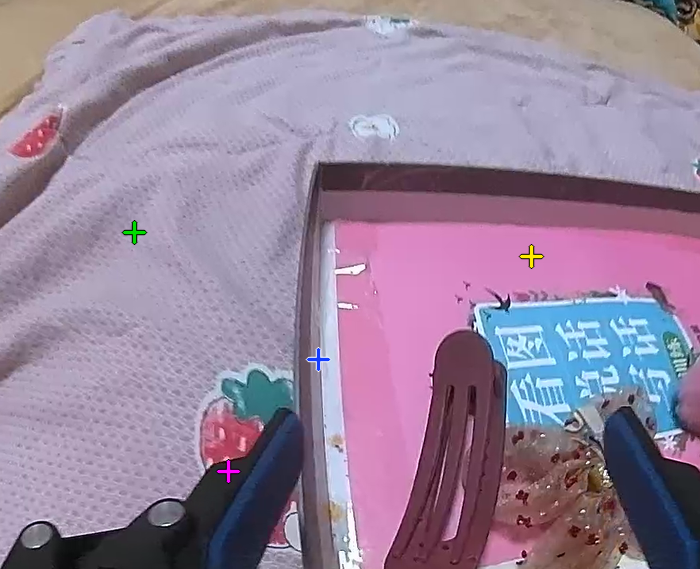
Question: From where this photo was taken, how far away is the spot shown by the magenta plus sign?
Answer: 91 mm

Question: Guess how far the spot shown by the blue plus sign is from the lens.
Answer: 209 mm

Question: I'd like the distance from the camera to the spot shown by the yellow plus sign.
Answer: 263 mm

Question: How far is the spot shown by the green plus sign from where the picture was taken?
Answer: 238 mm

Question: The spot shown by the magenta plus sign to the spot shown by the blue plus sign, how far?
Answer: 119 mm

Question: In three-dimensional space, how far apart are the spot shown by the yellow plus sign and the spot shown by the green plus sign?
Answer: 218 mm

